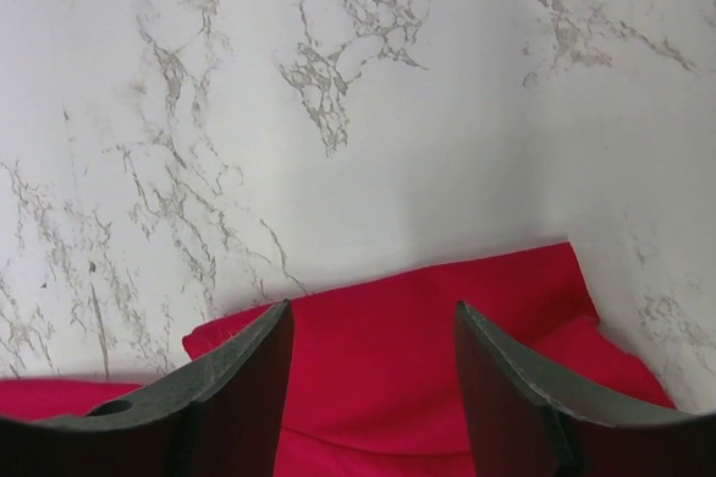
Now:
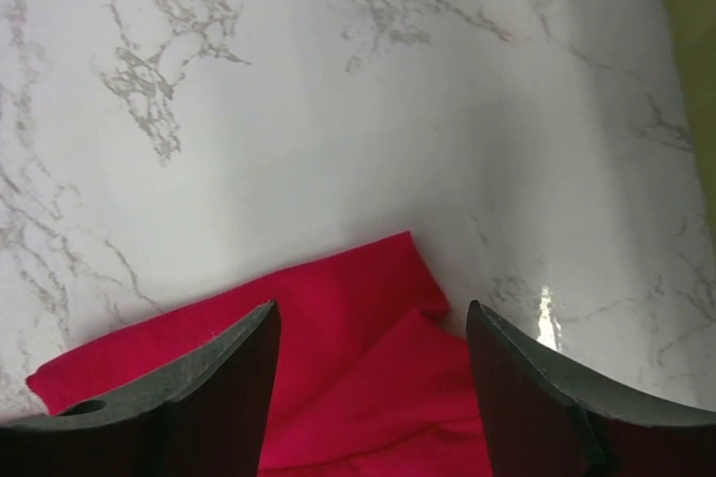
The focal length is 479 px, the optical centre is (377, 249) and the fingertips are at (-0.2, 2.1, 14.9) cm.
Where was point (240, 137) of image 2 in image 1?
[407, 136]
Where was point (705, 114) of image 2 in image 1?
out of view
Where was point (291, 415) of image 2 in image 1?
[428, 404]
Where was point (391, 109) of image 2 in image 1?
[563, 125]
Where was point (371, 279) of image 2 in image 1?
[528, 283]
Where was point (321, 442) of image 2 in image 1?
[458, 434]
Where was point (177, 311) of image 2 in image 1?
[321, 294]
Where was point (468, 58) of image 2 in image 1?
[648, 83]
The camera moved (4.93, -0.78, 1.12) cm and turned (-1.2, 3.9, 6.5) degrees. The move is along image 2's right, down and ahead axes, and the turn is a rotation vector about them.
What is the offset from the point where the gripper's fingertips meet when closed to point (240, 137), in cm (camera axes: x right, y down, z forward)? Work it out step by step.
Same point in image 1: (407, 136)
Lens distortion: small
With the camera's turn undone = (407, 136) rotated by (1.2, -3.9, -6.5) degrees = (361, 125)
Disparity in x = 361 − 240 = 121 px
Pixels from centre = 361 − 377 = -16 px
Depth = (focal length × move right − pixels from centre × move ahead) ÷ disparity = (479 × 4.93 − (-16) × 1.12) ÷ 121 = (2361.47 − (-17.92)) ÷ 121 = 2379.39 ÷ 121 = 19.7 cm
Right of the camera = (x − centre x) × depth ÷ focal length = (240 − 377) × 19.7 ÷ 479 = -5.6 cm
Down from the camera = (y − centre y) × depth ÷ focal length = (137 − 249) × 19.7 ÷ 479 = -4.6 cm
Offset = (right, down, depth) − fingertips = (-5.6, -4.6, 19.7) − (-0.2, 2.1, 14.9) = (-5.4, -6.7, 4.8) cm
Between the fingers? no
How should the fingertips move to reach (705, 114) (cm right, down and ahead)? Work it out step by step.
Same point in image 1: out of view, so can't triangulate
Depth by eye ≈ 13.1 cm
Right of the camera = (x − centre x) × depth ÷ focal length = (705 − 377) × 13.1 ÷ 479 = 9.0 cm
Down from the camera = (y − centre y) × depth ÷ focal length = (114 − 249) × 13.1 ÷ 479 = -3.7 cm
Offset = (right, down, depth) − fingertips = (9.0, -3.7, 13.1) − (-0.2, 2.1, 14.9) = (9.2, -5.8, -1.8) cm
Between the fingers? no
